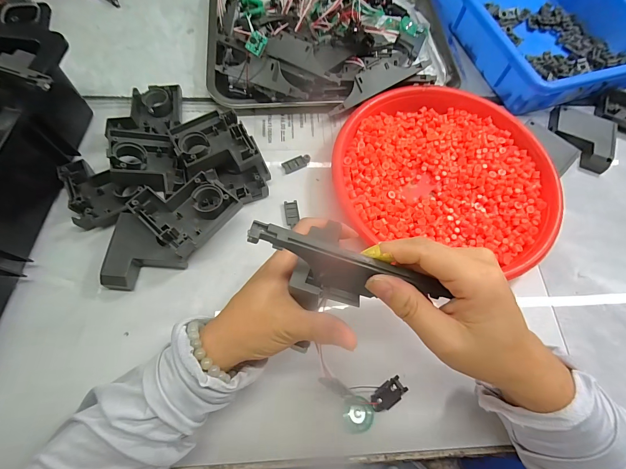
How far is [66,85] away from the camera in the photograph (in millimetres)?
328

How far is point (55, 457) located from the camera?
0.642ft

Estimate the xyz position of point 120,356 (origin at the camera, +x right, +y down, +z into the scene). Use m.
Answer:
(-0.179, 0.113, 0.279)

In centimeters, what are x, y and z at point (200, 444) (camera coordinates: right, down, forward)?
(-9.6, 17.9, 25.5)

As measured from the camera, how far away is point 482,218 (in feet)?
1.107

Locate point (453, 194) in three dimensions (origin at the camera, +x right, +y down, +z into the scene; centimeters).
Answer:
(16.4, -4.7, 34.8)

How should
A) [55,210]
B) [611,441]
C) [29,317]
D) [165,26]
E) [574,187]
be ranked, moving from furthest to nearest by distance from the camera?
[165,26]
[574,187]
[55,210]
[29,317]
[611,441]

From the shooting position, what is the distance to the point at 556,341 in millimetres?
310

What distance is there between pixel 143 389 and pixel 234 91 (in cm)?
34.2

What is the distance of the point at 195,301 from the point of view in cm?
30.1

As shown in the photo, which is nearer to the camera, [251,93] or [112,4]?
[251,93]

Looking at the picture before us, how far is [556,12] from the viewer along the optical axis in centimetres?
49.6

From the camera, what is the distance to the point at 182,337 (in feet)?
0.669

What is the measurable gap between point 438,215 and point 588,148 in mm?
236

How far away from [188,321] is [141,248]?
4.56 inches

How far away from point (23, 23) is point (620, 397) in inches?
33.59

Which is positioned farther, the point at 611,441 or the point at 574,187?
the point at 574,187

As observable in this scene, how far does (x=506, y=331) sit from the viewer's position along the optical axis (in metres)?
0.160

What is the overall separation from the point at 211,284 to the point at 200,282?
0.040 feet

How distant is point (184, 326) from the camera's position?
21.9 centimetres

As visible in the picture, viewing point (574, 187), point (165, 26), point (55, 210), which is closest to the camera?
point (55, 210)

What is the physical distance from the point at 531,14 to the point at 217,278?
646 mm

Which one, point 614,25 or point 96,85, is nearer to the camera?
point 96,85
